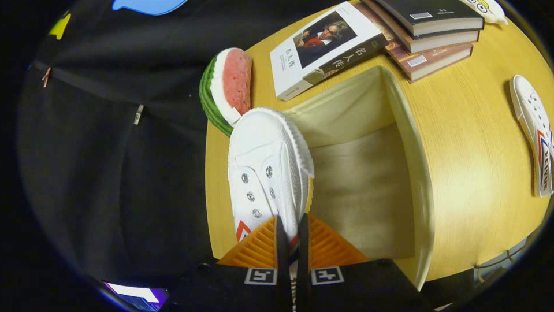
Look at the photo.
Now find how far the white canvas shoe seen at x=267, y=173 is from the spot at x=197, y=219.
a. 1.87 m
b. 0.48 m
c. 0.95 m
d. 3.69 m
c.
Now find how far the single white book seen at x=323, y=48 is from the spot at x=238, y=45.
a. 1.04 m
b. 0.49 m
c. 0.23 m
b.
Now find how far the storage box seen at x=370, y=181 is from the toy watermelon slice seen at x=227, y=89.
a. 0.39 m
b. 0.26 m
a.
Now find how far the spot at x=333, y=96 is from the spot at x=351, y=55.
a. 0.28 m
b. 0.20 m
b.
Now find how far the spot at x=305, y=0 is from the spot at x=437, y=143.
a. 1.03 m
b. 0.65 m
b.
Seen from the camera, which is farther off, the toy watermelon slice seen at x=227, y=89 or the white canvas shoe seen at x=267, y=173?
a. the toy watermelon slice
b. the white canvas shoe
a.
Find the distance between the spot at x=238, y=45 and the camera.
a. 1.04 m
b. 0.63 m
b.
Let me know the depth of the spot at x=437, y=143.
a. 0.22 m
b. 0.12 m
a.
